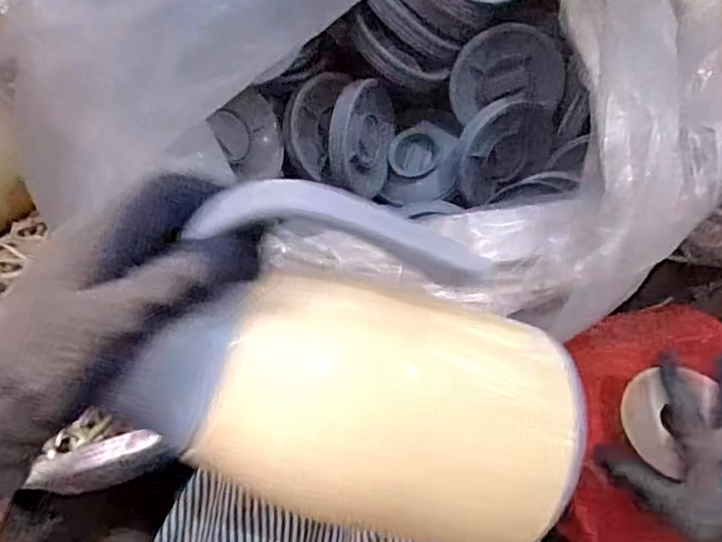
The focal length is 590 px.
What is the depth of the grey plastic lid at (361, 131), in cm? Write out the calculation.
Endpoints: (373, 78), (350, 191)
Physical size ~ 13.8 cm
Size in pixels = sqrt((373 - 350)**2 + (191 - 78)**2) = 115 px
Depth = focal length * physical size / size in pixels = 590 * 13.8 / 115 = 70.8 cm
